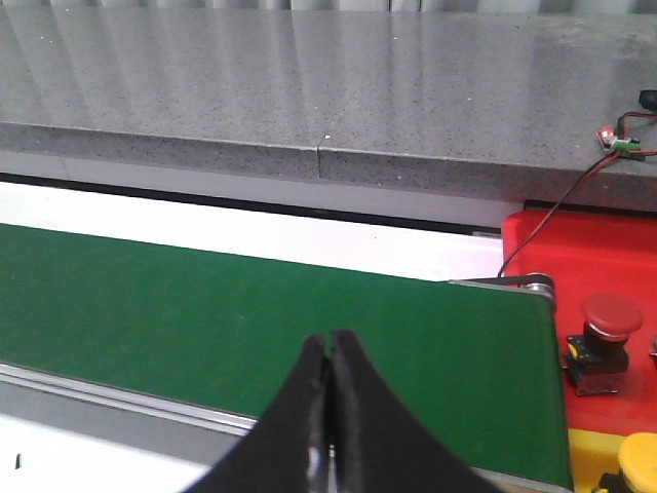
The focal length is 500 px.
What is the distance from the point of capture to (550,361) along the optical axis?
1.091ft

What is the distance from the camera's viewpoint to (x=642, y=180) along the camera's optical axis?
1.529 ft

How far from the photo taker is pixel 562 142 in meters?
0.526

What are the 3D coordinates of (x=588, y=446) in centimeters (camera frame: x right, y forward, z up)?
(16.8, 32.5, -13.5)

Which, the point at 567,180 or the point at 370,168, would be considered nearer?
the point at 567,180

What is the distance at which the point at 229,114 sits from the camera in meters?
0.631

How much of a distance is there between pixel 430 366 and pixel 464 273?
0.649 feet

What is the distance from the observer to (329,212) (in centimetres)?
60.6

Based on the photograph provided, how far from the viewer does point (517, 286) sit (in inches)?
15.52

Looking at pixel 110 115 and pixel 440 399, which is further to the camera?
pixel 110 115

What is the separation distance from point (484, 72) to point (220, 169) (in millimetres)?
394

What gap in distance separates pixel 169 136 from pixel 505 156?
37.1cm

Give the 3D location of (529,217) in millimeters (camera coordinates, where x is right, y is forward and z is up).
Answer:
(210, 523, 18)

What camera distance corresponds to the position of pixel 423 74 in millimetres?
717

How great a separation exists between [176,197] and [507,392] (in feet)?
1.589

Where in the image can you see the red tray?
(535,240)

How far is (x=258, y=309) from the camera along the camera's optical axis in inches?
15.19

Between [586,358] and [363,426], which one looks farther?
[586,358]
